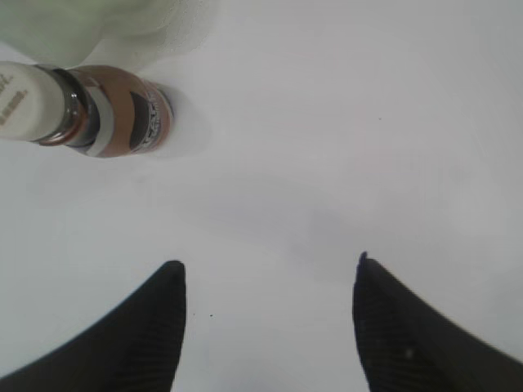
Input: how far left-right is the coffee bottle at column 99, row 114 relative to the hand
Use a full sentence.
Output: Relative to the jaws, the side-to-side position of the coffee bottle at column 99, row 114 is 3.5 inches left.
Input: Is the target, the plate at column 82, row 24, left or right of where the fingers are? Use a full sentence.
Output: The lateral correction needed for the plate at column 82, row 24 is to the left.
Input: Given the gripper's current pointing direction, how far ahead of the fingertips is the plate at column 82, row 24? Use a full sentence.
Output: The gripper's remaining advance to be level with the plate at column 82, row 24 is 9.2 inches.
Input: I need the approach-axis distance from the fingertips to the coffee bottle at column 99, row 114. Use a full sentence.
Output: Looking down the gripper's axis, the fingertips are behind the coffee bottle at column 99, row 114 by 4.3 inches.
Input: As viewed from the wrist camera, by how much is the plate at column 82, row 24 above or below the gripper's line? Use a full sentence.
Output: To line the gripper up with the plate at column 82, row 24 in its own frame, it must move 2.9 inches up.
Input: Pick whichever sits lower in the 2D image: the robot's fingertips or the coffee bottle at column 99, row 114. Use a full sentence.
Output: The robot's fingertips are lower in the 2D image.
